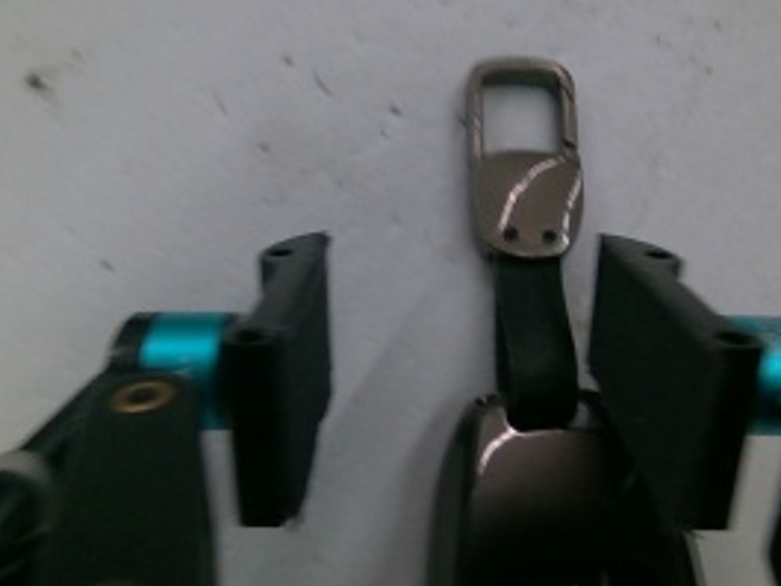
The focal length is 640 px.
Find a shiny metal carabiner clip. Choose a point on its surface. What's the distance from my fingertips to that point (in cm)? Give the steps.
Where the fingertips would meet: pixel (455, 295), depth ≈ 11.4 cm
Shiny metal carabiner clip: pixel (523, 181), depth ≈ 11.9 cm
Ahead = object depth - fingertip depth = 11.9 - 11.4 = 0.5 cm
Right of the fingertips ≈ 1.3 cm
Down from the fingertips ≈ -2.1 cm
Straight-line distance = sqrt(ahead^2 + right^2 + down^2) = sqrt(0.5^2 + 1.3^2 + (-2.1)^2) = 2.5 cm
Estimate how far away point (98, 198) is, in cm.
12.8
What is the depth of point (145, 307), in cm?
12.2
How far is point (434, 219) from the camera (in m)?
0.127
